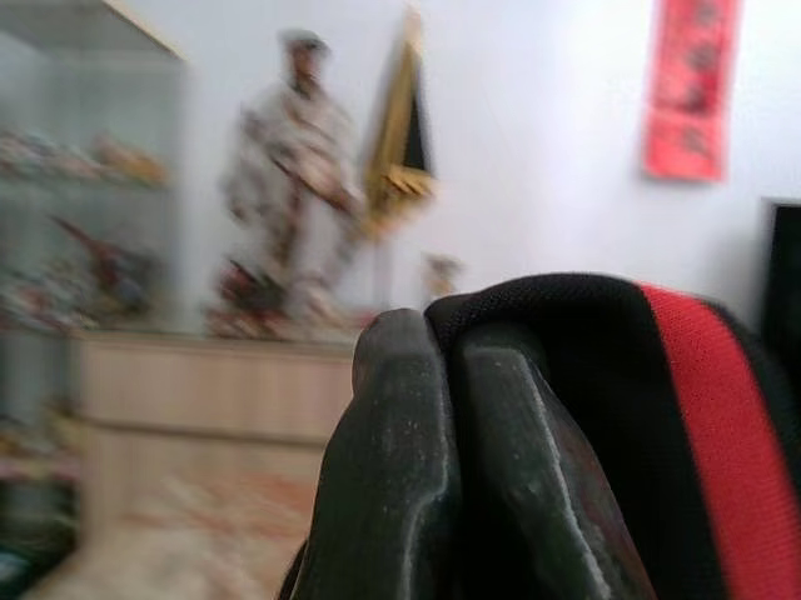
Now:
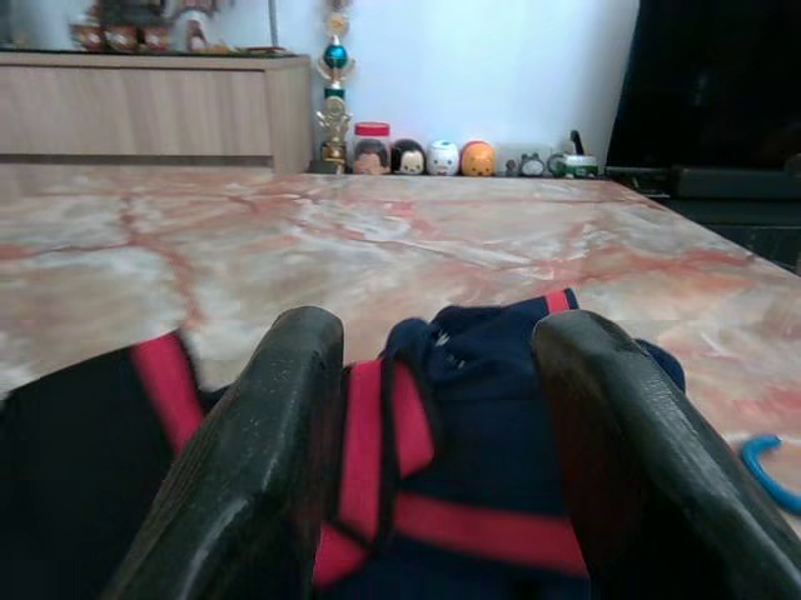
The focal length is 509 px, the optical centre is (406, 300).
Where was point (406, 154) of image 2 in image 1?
hidden
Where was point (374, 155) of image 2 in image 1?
hidden
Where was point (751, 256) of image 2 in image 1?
out of view
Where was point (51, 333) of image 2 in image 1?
out of view
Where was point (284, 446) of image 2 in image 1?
on the gripper
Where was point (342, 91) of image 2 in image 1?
hidden
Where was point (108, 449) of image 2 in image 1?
out of view
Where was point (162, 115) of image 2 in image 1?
[278, 400]
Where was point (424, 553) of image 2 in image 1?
out of view
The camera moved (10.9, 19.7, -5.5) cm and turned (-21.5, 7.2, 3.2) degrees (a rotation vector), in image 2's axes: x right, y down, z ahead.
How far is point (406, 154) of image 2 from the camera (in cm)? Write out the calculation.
Same point in image 1: hidden, so can't triangulate
Depth ≈ 145.2 cm
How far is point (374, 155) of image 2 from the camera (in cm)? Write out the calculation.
Same point in image 1: hidden, so can't triangulate
Depth ≈ 140.5 cm
